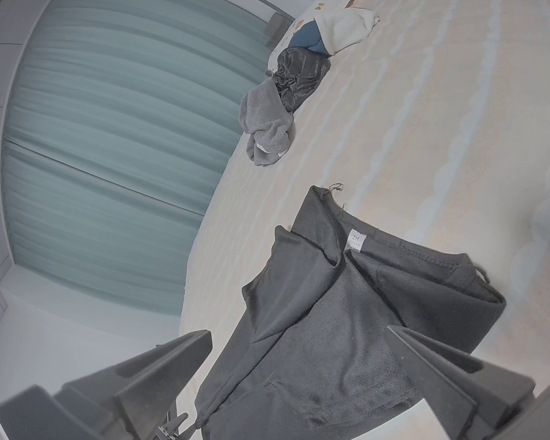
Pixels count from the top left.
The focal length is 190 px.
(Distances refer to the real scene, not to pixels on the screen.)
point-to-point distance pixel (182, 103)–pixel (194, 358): 166.3 centimeters.
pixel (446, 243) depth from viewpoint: 9.5 centimeters.
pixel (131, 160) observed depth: 134.0 centimeters.
